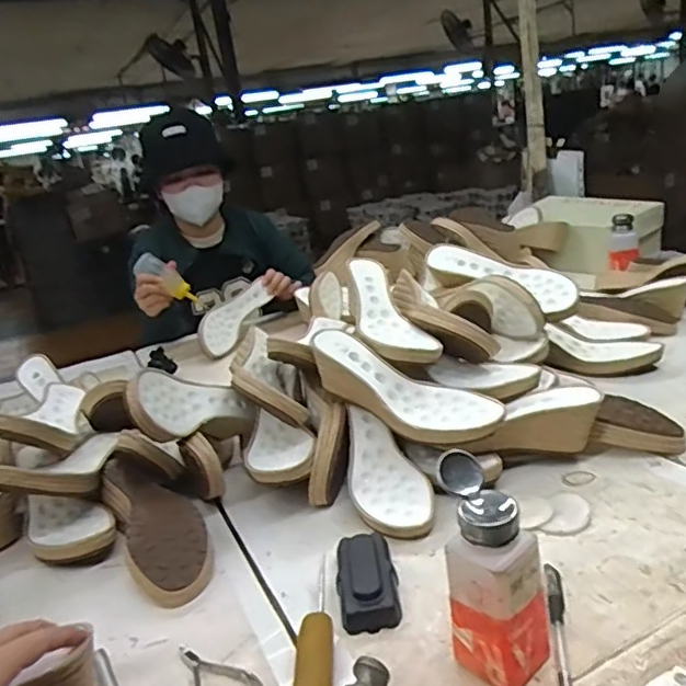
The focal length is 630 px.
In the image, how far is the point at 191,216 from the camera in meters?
1.49

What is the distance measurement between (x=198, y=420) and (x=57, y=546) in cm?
19.6

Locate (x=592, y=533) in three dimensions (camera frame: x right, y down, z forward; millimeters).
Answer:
(233, 178, 586)

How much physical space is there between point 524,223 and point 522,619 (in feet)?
3.84

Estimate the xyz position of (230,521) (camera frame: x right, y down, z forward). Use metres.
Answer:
(-0.127, 0.201, 0.707)

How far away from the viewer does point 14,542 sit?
2.337 feet

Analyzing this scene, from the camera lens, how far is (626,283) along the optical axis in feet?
3.95

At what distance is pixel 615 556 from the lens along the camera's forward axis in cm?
55.5

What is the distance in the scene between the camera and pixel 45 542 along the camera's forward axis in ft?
2.21

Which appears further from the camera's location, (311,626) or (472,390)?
(472,390)

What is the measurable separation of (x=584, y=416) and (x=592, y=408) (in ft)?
0.04

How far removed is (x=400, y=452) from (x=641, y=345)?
451 mm

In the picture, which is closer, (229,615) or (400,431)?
(229,615)

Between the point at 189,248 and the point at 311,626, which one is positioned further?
the point at 189,248

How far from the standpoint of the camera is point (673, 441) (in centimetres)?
68.9

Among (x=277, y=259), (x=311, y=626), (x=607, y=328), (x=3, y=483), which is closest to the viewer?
(x=311, y=626)

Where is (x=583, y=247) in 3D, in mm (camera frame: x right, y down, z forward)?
(544, -217, 1417)

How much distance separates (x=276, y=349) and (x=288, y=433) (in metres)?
0.10

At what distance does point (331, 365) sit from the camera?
0.73 m

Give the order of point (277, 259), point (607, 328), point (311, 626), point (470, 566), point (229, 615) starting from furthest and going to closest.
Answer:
point (277, 259), point (607, 328), point (229, 615), point (311, 626), point (470, 566)

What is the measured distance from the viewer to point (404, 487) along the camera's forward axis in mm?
676

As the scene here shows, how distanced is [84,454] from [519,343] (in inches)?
22.48

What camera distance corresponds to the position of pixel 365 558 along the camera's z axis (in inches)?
22.34
